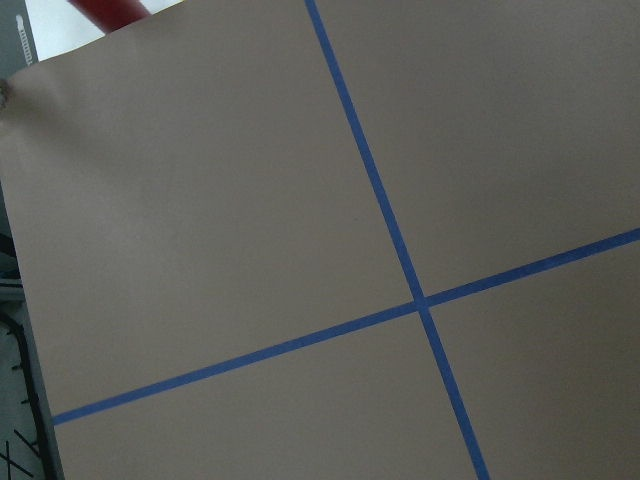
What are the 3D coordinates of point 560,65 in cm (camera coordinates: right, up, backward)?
(22.7, 16.8, -43.9)

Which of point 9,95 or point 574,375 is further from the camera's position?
point 9,95

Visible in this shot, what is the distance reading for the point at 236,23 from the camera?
0.505 meters

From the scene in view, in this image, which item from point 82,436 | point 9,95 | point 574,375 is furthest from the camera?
point 9,95

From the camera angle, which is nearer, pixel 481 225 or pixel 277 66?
pixel 481 225

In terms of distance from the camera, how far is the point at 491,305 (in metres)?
0.424

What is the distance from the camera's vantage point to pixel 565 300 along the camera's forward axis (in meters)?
0.414

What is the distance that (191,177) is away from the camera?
49.2 centimetres

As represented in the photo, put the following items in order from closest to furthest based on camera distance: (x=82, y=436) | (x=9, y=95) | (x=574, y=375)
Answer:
1. (x=574, y=375)
2. (x=82, y=436)
3. (x=9, y=95)

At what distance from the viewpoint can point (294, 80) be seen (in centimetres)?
48.5

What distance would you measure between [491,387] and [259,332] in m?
0.221

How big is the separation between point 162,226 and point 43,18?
0.346m

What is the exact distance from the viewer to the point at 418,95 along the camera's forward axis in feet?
1.508

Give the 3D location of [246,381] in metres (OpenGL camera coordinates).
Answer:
(-0.072, -0.136, -0.456)

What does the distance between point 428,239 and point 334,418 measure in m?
0.190

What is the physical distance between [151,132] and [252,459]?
35.4 centimetres

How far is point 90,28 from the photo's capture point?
0.575 m

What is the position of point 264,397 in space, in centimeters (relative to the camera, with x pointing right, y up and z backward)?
(-5.4, -15.0, -45.1)

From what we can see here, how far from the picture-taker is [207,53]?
506mm

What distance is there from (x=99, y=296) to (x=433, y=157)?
374 mm

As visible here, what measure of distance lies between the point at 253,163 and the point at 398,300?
0.202 meters

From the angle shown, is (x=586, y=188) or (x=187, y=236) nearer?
(x=586, y=188)

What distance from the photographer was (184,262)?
482 millimetres
